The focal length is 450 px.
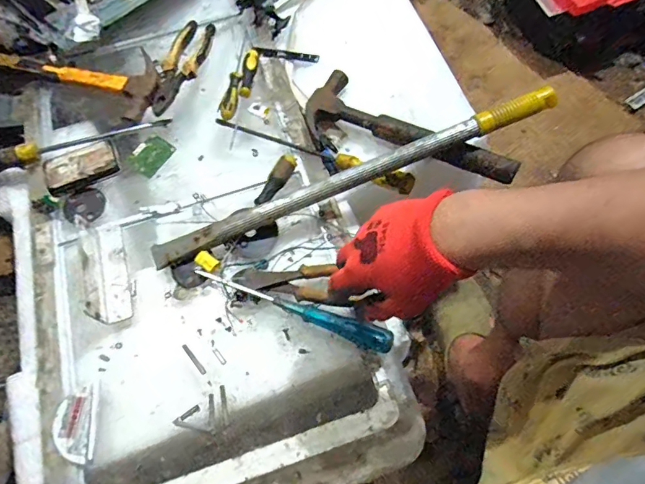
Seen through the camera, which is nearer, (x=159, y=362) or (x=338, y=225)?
(x=159, y=362)

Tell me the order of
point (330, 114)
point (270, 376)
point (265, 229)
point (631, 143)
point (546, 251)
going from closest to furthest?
point (546, 251) < point (631, 143) < point (270, 376) < point (265, 229) < point (330, 114)

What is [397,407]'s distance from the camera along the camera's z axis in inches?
19.13

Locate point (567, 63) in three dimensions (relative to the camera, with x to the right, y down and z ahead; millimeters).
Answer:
(593, -432, 1078)

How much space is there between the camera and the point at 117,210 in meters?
0.606

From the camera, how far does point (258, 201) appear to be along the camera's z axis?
0.585 meters

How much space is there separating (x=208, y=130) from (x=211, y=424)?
1.325 ft

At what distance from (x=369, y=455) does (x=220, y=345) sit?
0.206m

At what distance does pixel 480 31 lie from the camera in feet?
3.669

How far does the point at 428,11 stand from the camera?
1171 mm

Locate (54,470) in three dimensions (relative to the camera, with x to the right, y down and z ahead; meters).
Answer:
(-0.286, 0.243, 0.475)

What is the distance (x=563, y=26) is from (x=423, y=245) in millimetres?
964

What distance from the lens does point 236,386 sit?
50.4cm

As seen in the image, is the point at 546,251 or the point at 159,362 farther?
the point at 159,362

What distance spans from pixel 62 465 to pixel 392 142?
0.550 m

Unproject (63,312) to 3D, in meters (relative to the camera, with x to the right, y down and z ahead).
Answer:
(-0.319, 0.087, 0.549)

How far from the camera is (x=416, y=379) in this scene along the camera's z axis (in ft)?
2.508

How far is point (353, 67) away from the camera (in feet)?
2.302

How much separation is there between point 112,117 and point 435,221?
1.816 feet

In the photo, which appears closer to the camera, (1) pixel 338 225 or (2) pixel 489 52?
(1) pixel 338 225

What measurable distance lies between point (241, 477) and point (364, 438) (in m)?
0.136

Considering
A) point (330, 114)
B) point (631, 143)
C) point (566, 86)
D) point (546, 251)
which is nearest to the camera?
point (546, 251)

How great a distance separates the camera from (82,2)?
2.349 ft
